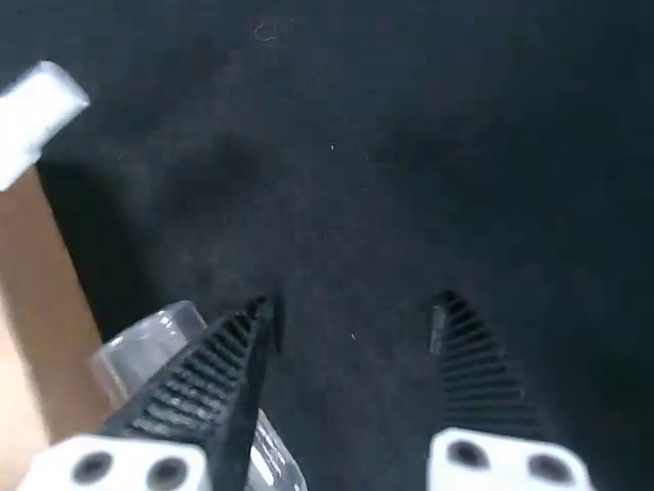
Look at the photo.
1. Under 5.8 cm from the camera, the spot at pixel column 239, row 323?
No
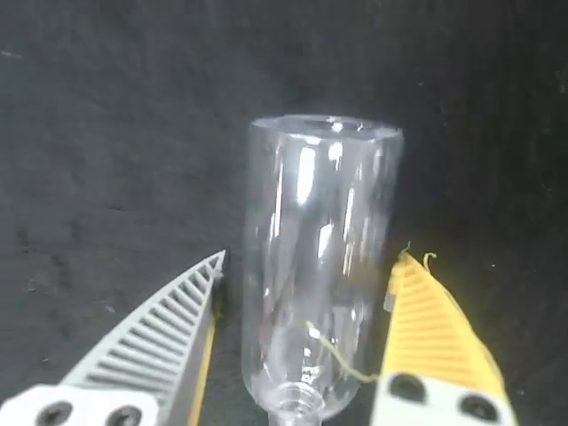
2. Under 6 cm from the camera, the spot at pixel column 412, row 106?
No
